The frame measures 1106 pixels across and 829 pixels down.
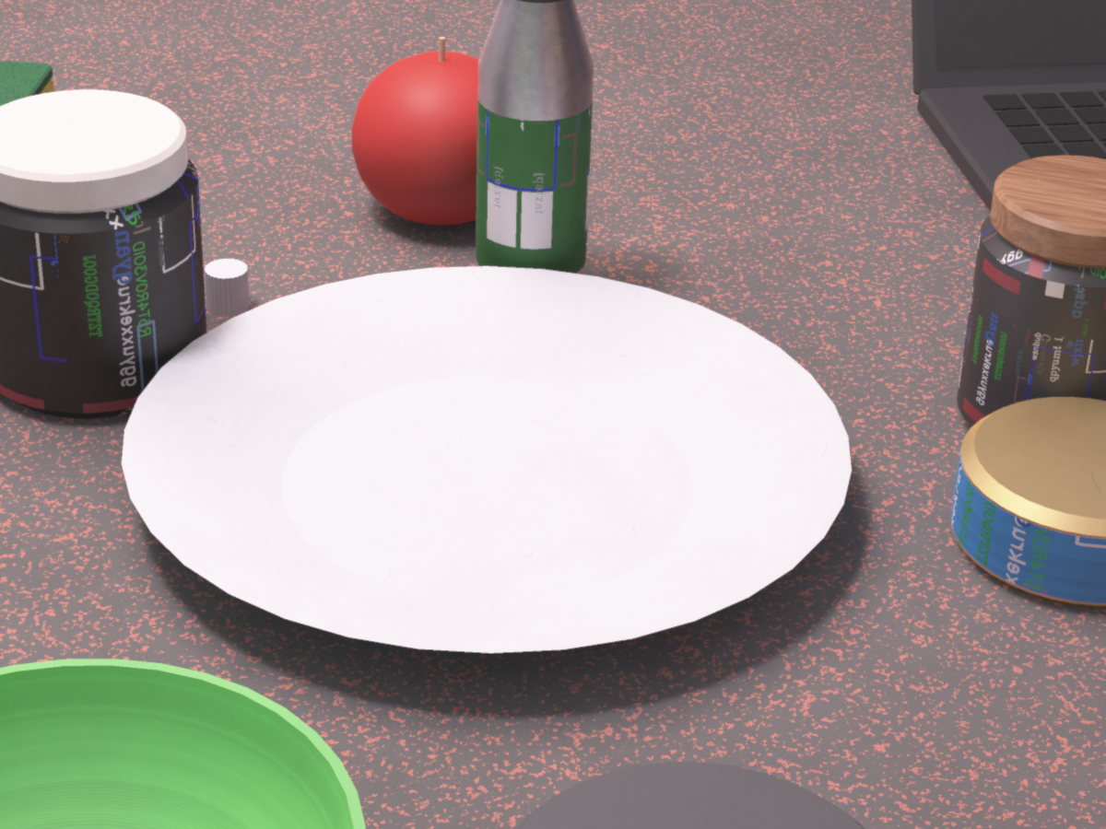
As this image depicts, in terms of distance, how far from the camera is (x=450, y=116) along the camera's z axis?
36.51 inches

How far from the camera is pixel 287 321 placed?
856 mm

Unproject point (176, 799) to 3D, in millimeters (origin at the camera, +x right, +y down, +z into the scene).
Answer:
(-103, 106, 626)

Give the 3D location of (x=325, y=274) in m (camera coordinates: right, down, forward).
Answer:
(-0.093, -0.057, 0.931)

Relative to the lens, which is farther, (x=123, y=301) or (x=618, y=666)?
(x=123, y=301)

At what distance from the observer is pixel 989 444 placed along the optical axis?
0.766 metres

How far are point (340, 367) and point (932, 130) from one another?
0.357m

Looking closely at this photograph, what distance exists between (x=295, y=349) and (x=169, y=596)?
14.1cm

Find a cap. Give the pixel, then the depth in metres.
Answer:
(227,287), 0.892 metres

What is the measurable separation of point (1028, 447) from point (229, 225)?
0.370 meters

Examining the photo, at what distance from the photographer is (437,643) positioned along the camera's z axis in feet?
2.238

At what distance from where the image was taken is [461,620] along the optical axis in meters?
0.713

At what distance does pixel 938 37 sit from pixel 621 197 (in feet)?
0.633

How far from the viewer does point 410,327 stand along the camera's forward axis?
0.868 m

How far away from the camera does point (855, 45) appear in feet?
3.811

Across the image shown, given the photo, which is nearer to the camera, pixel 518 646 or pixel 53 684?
pixel 53 684

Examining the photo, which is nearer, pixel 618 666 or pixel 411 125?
pixel 618 666

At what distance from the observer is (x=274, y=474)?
0.792 metres
